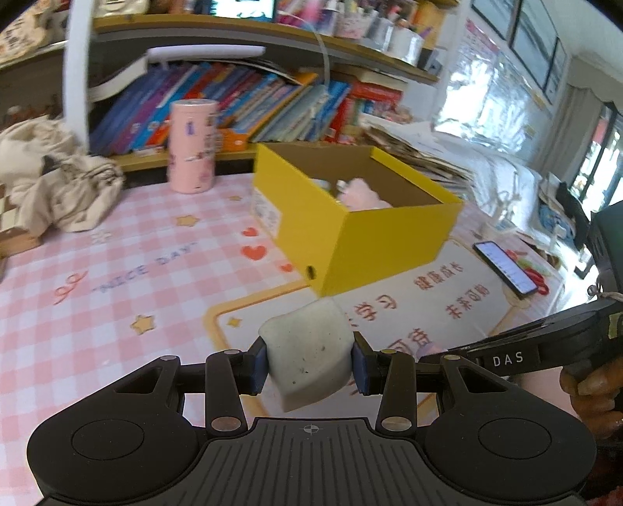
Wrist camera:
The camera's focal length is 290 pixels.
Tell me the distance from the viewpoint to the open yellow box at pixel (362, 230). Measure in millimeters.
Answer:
304 mm
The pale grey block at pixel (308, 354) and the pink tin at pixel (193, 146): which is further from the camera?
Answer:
The pink tin
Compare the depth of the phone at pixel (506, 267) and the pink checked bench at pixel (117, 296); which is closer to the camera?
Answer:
The pink checked bench
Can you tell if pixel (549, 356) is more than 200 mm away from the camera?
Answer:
No
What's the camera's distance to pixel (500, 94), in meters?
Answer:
1.411 m
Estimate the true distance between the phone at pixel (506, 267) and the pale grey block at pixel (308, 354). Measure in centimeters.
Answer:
54.8 cm
